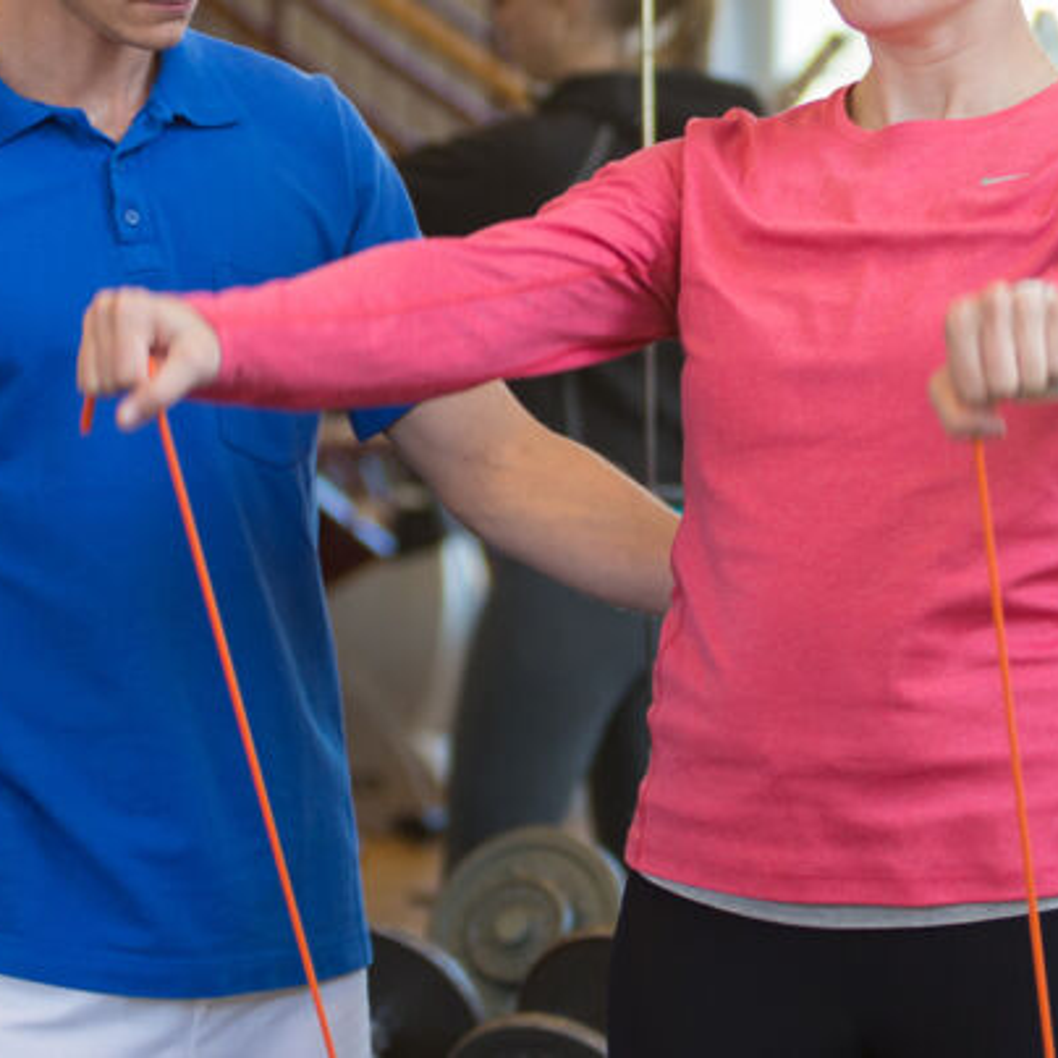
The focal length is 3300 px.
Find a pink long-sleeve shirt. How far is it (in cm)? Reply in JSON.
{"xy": [847, 475], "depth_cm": 229.7}
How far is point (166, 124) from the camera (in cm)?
261.2
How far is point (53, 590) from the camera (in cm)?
254.7
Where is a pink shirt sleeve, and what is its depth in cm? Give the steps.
Position in the image: (467, 299)
Edge pixels: (200, 394), (676, 242)
Size in pixels = √((676 - 200)² + (394 - 242)²) = 500 px
Actual size ≈ 35.8 cm
Depth = focal length · actual size / size in pixels = 3300 · 35.8 / 500 = 236.3 cm
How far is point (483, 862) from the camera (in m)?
4.162
